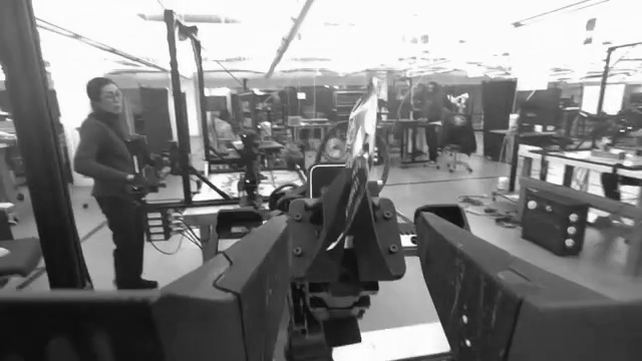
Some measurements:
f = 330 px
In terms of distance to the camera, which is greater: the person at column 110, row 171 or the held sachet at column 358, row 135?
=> the person
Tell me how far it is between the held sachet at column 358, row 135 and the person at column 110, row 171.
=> approximately 2.0 m
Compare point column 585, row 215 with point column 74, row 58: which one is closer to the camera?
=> point column 585, row 215
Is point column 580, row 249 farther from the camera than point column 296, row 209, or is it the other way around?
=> point column 580, row 249
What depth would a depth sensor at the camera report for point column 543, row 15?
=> approximately 4.5 m
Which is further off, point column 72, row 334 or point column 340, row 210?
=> point column 340, row 210
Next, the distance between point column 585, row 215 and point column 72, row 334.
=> approximately 3.8 m
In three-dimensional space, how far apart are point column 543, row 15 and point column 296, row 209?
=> approximately 5.8 m
